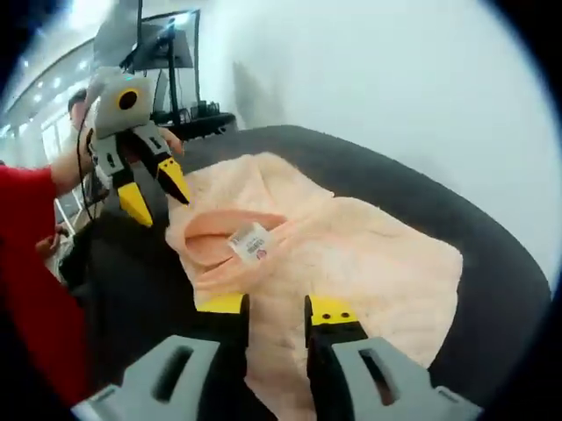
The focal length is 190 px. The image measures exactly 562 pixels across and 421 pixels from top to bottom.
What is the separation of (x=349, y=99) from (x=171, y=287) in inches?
24.57

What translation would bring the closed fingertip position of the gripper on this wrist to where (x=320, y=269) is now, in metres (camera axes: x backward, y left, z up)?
(-0.014, -0.022, 0.007)

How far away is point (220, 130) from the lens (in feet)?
4.066

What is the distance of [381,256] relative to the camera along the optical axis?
0.150 metres

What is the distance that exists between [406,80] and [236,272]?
54.3 cm

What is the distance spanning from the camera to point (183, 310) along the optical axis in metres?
0.123

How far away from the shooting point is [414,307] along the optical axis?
0.104 meters

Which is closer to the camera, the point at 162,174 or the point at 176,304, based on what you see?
the point at 176,304

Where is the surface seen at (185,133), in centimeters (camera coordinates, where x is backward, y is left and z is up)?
(-102.2, 61.6, 50.0)

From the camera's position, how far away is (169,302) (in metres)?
0.127

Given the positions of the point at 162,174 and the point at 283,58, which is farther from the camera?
the point at 283,58

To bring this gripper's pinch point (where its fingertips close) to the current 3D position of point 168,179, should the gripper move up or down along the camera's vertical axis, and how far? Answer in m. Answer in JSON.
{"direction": "up", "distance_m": 0.089}

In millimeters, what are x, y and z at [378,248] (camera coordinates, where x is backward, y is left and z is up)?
(-157, -95, -37)

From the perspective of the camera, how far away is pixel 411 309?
0.103 m

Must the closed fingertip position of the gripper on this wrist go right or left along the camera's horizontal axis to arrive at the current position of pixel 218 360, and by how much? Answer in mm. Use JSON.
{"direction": "left", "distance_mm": 33}

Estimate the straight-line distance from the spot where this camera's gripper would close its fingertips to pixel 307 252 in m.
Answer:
0.035

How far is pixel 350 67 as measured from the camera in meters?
0.411

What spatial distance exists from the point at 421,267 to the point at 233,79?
1.415m

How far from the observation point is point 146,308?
0.380 feet

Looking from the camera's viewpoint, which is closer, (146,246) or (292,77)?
(146,246)

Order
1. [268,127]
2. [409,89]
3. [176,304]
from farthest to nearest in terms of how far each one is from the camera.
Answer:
[268,127] > [409,89] > [176,304]

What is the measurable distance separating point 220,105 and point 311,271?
1654 millimetres

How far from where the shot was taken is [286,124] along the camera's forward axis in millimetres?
766

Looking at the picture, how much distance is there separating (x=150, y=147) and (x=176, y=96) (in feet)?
2.973

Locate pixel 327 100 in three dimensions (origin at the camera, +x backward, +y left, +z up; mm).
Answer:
(-546, -166, 382)

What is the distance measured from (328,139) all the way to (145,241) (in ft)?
1.831

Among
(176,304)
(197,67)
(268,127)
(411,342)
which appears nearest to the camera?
(411,342)
